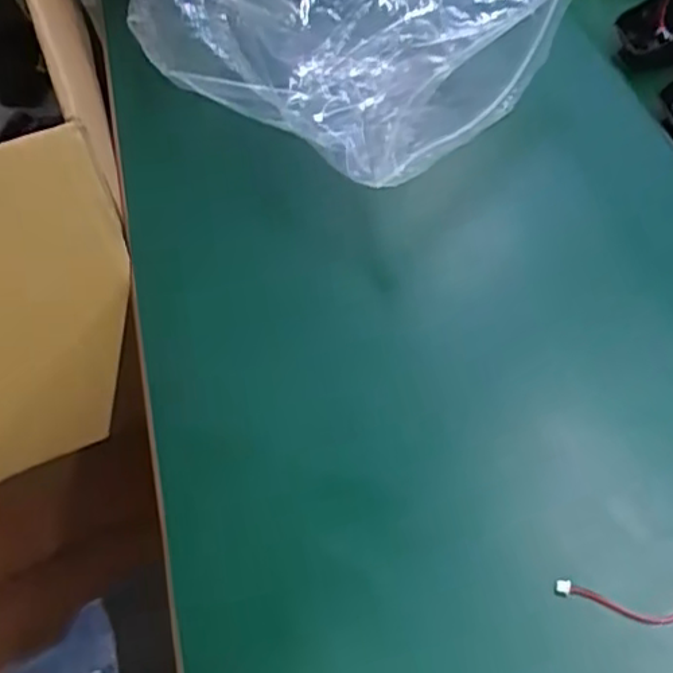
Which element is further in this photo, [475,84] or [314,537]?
[475,84]

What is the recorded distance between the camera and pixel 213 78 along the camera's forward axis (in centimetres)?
46.2

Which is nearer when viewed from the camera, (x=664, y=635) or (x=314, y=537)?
(x=664, y=635)

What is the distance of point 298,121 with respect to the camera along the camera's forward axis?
1.421 feet

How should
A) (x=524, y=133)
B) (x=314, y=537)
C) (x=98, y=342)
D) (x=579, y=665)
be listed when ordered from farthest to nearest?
(x=524, y=133)
(x=98, y=342)
(x=314, y=537)
(x=579, y=665)

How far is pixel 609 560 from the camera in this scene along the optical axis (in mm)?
296

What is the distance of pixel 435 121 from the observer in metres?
0.419

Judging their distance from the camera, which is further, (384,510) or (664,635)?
(384,510)

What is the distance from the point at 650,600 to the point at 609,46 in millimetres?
354

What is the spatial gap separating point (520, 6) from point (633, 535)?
29.6 cm

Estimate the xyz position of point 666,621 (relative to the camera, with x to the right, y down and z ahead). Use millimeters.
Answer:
(117, 101, 284)

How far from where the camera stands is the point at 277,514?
12.86 inches

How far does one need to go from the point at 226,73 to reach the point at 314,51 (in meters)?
0.053

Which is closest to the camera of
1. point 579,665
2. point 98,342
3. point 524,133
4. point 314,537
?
point 579,665

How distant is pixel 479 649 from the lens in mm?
285

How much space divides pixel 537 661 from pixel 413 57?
31.4 cm

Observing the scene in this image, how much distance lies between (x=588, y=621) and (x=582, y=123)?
29.7 centimetres

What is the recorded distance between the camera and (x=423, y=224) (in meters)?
0.424

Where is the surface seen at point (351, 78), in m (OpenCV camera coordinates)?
(0.009, -0.148, 0.449)

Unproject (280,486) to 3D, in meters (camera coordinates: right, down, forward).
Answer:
(-0.023, 0.063, 0.334)

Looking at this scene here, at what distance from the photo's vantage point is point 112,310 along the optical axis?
41.7 cm

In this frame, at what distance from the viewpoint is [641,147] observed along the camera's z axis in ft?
1.490

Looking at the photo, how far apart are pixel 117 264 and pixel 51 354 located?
5.9 cm
